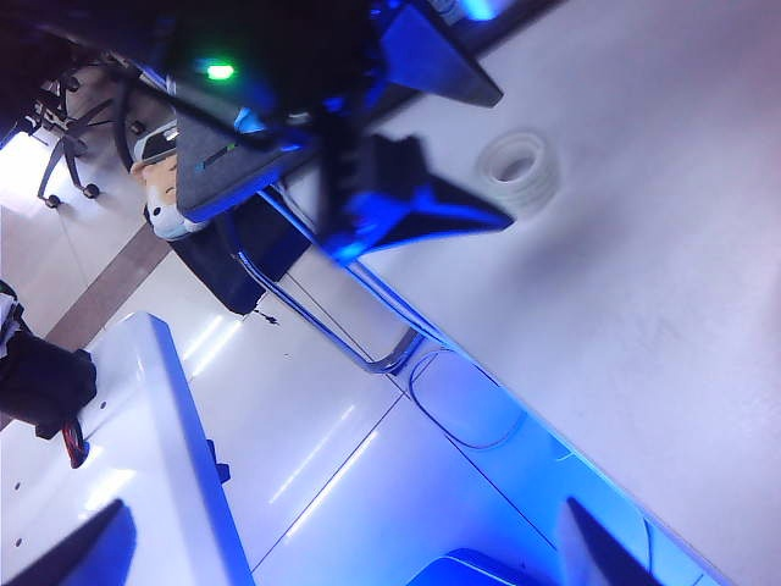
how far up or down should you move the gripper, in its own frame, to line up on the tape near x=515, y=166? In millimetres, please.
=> down by 28 millimetres
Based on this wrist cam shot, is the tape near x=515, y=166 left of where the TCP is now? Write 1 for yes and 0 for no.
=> 0
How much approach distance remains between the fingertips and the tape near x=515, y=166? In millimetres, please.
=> 259 millimetres
